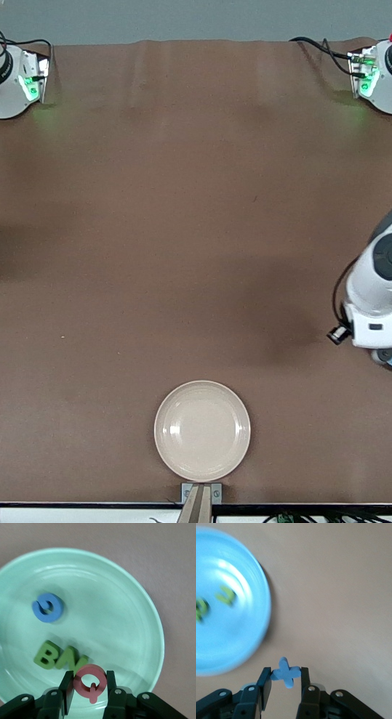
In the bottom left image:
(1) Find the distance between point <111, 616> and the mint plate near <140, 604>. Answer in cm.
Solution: 3.2 centimetres
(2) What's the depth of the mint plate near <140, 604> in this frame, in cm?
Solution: 15.5 centimetres
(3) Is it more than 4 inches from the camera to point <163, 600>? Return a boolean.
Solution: True
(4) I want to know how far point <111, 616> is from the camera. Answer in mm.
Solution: 169 millimetres
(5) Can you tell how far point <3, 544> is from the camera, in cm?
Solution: 16.6 centimetres
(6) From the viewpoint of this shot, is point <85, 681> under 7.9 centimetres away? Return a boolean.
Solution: False
